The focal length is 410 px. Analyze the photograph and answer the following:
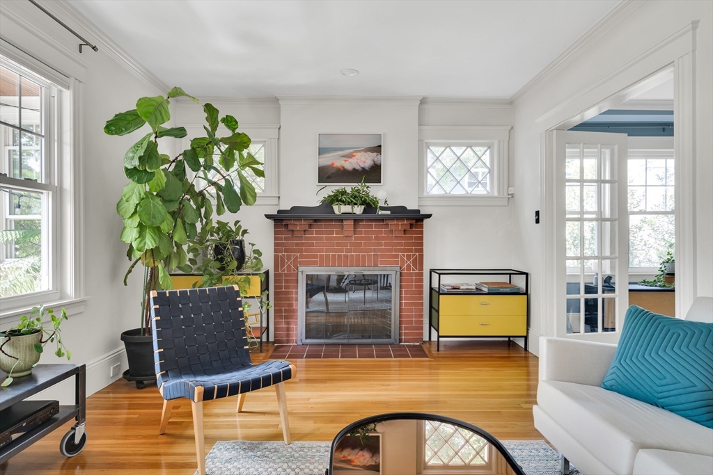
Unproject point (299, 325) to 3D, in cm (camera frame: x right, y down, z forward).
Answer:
(-59, 91, 427)

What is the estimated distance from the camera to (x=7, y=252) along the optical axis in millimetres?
2346

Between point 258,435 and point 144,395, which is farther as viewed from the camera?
point 144,395

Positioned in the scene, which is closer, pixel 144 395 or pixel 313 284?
pixel 144 395

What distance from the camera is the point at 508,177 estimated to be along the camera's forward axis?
450cm

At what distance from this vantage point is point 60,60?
262 centimetres

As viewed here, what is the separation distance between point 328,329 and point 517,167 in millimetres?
2623

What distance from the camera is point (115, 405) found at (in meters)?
2.72

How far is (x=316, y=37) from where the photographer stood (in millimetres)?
3053

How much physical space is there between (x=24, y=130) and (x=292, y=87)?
2.26m

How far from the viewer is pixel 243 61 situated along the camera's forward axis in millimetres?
3459

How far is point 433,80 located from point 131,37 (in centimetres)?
253

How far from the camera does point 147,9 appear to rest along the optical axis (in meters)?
2.68

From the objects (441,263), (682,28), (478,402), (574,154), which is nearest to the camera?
(682,28)

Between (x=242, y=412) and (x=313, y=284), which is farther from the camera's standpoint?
(x=313, y=284)

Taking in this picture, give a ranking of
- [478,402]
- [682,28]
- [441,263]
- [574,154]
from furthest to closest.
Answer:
[441,263]
[574,154]
[478,402]
[682,28]

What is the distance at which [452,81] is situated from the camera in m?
3.91

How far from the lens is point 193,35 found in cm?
302

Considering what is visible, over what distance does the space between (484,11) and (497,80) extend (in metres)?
1.30

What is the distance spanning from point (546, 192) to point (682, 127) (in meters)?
1.47

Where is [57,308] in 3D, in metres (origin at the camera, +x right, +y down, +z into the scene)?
(-1.87, 0.44, 2.58)

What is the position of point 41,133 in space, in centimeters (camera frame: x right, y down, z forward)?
(-199, -66, 261)

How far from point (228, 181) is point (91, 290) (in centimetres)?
124
